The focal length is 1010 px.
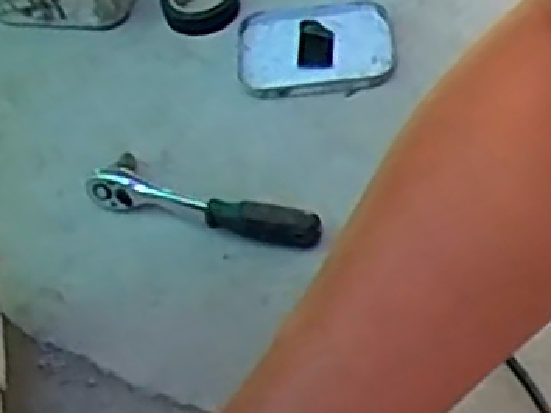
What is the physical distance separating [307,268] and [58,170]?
18.1 cm

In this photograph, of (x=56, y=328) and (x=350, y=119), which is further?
(x=350, y=119)

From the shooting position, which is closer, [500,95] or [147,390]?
[500,95]

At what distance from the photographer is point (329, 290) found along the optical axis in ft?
1.06

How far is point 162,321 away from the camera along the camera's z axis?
23.44 inches

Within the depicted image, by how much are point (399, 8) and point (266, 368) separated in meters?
0.45

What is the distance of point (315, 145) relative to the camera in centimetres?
66.1

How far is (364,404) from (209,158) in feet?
1.21

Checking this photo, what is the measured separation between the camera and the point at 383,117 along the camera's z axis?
670mm

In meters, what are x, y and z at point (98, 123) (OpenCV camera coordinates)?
(-0.118, -0.055, 0.683)

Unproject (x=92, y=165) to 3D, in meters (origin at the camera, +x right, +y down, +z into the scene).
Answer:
(-0.119, -0.026, 0.664)

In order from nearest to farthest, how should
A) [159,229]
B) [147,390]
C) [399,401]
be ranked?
[399,401]
[147,390]
[159,229]

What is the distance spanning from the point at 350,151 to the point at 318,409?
14.48 inches

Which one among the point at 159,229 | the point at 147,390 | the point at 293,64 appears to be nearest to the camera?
the point at 147,390

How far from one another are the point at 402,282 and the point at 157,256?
32.4 cm

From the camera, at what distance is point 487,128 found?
0.32 metres

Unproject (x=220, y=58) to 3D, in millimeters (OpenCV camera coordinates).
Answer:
(-39, -104, 710)

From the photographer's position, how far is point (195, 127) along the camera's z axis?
672mm

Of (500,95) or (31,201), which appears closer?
(500,95)

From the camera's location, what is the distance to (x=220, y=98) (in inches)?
26.92

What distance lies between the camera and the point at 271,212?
60.0 centimetres

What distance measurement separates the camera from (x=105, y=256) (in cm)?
62.1

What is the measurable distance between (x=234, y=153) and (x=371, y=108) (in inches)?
3.82
